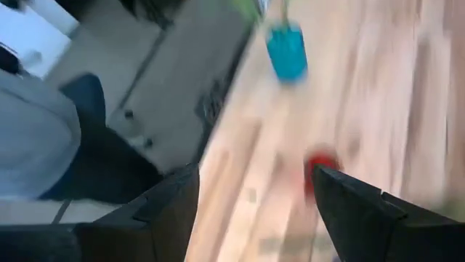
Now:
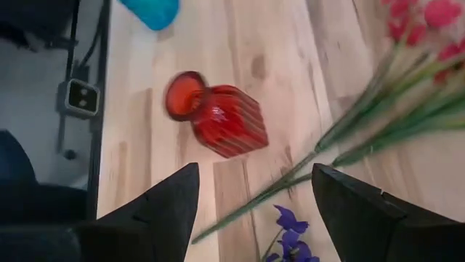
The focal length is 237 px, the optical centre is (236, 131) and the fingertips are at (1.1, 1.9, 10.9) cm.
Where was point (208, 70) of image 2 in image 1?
[313, 130]
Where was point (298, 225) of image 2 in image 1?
out of view
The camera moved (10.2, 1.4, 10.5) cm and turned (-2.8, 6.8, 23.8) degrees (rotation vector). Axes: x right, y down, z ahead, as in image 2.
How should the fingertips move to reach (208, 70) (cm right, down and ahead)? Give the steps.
Same point in image 1: (313, 130)
Lens distortion: small
Corrected for the turn = (313, 130) rotated by (2.8, -6.8, -23.8) degrees = (275, 94)
Parallax in x = 275 - 208 = 67 px
Pixels from centre = 275 - 236 = 39 px
Depth = (focal length · move right - pixels from centre · move ahead) / parallax = (237 · 10.2 - 39 · 10.5) / 67 = (2417.4 - 409.5) / 67 = 2007.9 / 67 = 30.0 cm
Right of the camera = (x - centre x) · depth / focal length = (208 - 236) · 30.0 / 237 = -3.5 cm
Down from the camera = (y - centre y) · depth / focal length = (70 - 131) · 30.0 / 237 = -7.7 cm
From the fingertips = (right, down, depth) - fingertips = (-3.5, -7.7, 30.0) - (1.1, 1.9, 10.9) = (-4.6, -9.6, 19.1) cm
If I closed now, would that point be between the fingertips? no
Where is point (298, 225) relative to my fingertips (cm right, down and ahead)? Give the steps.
Same point in image 1: out of view, so can't triangulate
Depth by eye ≈ 21.5 cm
Right of the camera = (x - centre x) · depth / focal length = (298 - 236) · 21.5 / 237 = 5.6 cm
Down from the camera = (y - centre y) · depth / focal length = (225 - 131) · 21.5 / 237 = 8.5 cm
From the fingertips = (right, down, depth) - fingertips = (5.6, 8.5, 21.5) - (1.1, 1.9, 10.9) = (4.5, 6.6, 10.6) cm
If I closed now, would that point be between the fingertips? no
